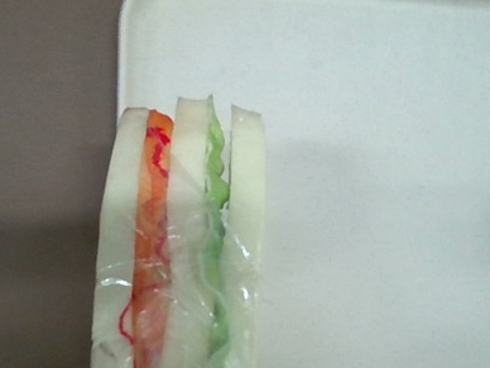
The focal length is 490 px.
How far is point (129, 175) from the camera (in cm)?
12.2
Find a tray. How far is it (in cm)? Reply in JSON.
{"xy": [412, 144], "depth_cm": 25.0}
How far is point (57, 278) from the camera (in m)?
0.25
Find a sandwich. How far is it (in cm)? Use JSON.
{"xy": [178, 295], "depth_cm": 11.5}
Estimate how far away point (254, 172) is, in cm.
13.2
